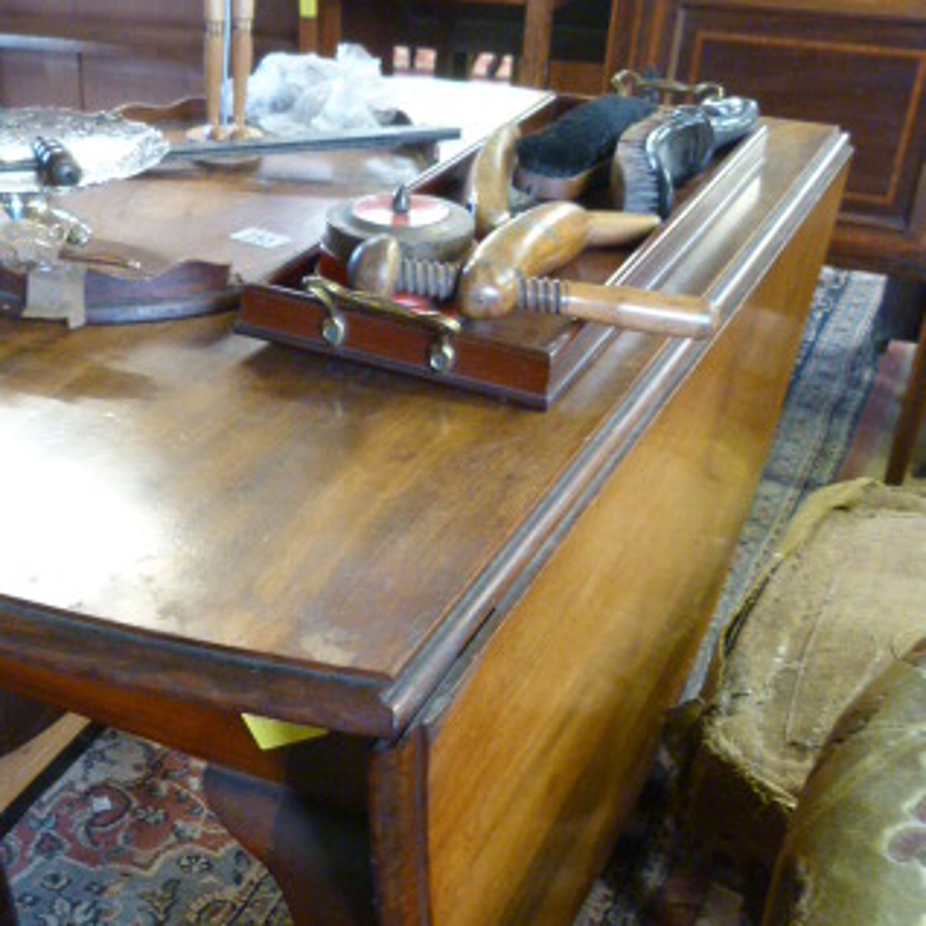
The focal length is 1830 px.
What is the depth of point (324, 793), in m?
1.118
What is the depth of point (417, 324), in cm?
123.8
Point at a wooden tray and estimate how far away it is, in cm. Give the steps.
Location: (493, 342)
Edges: (243, 330), (755, 167)
Size in the image = √((755 - 243)² + (330 - 167)²) = 537 px
Real size ≈ 37.0 cm
Depth = focal length · real size / size in the image = 1830 · 37.0 / 537 = 126.1 cm
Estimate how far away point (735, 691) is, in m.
1.562
